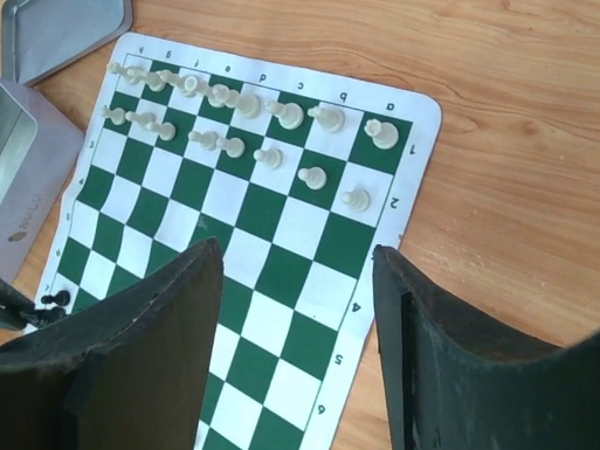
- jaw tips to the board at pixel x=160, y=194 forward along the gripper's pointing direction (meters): 0.19
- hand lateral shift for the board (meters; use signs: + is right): -0.13
